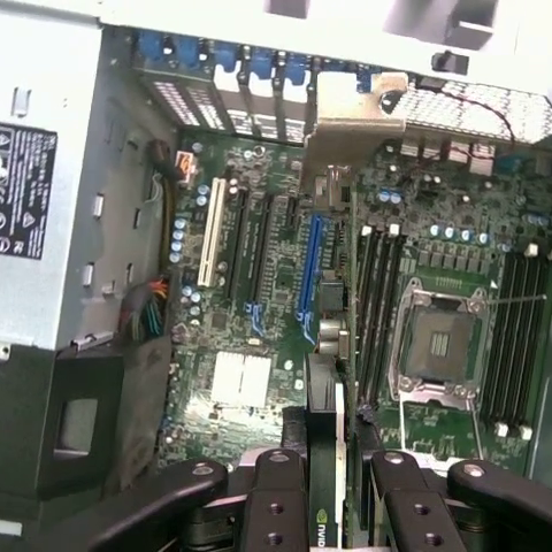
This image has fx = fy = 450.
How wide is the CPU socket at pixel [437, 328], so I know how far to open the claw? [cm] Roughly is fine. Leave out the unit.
7
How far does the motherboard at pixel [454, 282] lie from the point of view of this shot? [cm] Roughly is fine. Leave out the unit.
37
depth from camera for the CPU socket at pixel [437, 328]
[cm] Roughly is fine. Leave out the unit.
37
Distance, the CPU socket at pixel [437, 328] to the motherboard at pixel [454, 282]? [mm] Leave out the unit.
41
